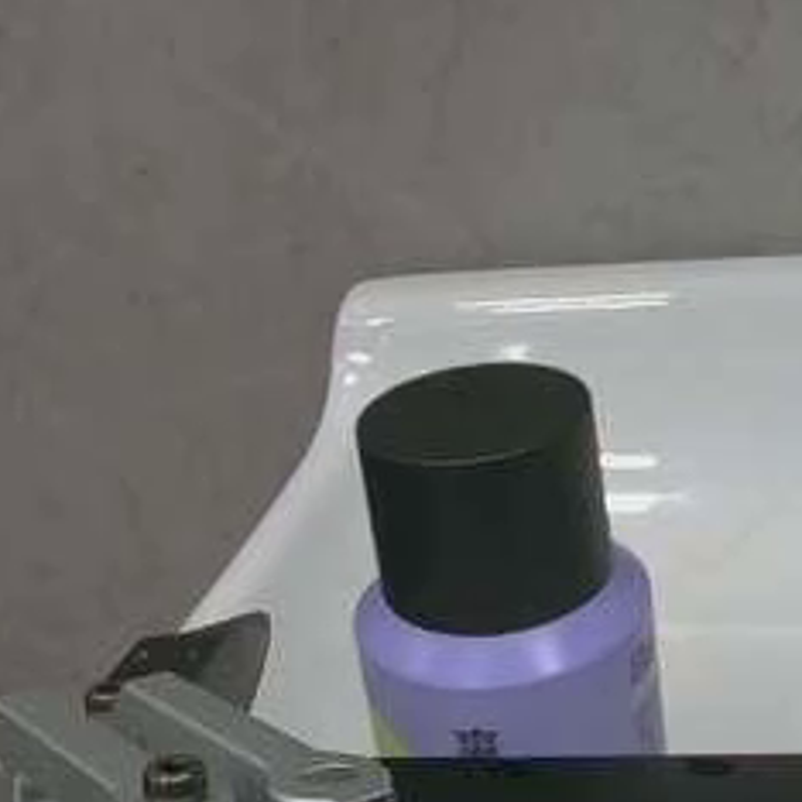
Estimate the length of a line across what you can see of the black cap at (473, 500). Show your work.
True size ~ 3.4 cm
Endpoints: (371, 515), (602, 482)
Size in the image = sqrt((602 - 371)**2 + (515 - 482)**2) = 233 px
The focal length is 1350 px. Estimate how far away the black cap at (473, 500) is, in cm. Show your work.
Distance from the camera = focal length * true size / size in the image = 1350 * 3.4 / 233 = 19.7 cm
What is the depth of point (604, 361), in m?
0.38
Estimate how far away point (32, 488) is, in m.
0.48
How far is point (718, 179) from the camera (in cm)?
38.7
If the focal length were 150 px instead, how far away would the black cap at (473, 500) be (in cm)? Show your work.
Distance from the camera = focal length * true size / size in the image = 150 * 3.4 / 233 = 2.2 cm
